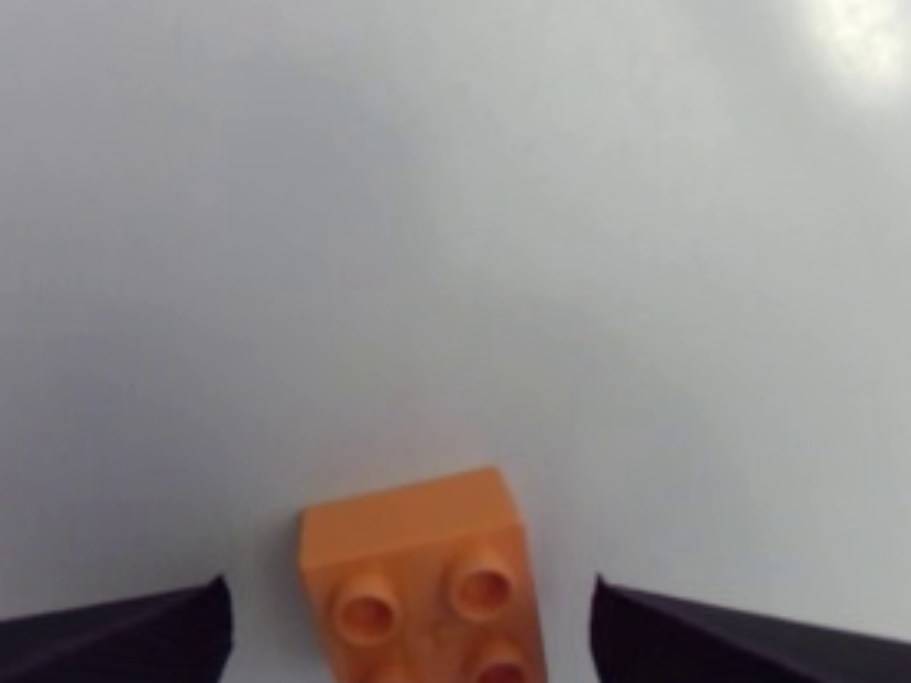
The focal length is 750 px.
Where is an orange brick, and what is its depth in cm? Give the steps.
Pixel: (424, 595)
Edges: (317, 623), (533, 577)
Apparent span = √((533 - 317)² + (623 - 577)²) = 221 px
Actual span ≈ 3.1 cm
Distance = focal length × actual span / apparent span = 750 × 3.1 / 221 = 10.5 cm
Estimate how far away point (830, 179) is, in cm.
10.7
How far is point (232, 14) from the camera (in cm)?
9.4
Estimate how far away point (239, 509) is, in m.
0.116
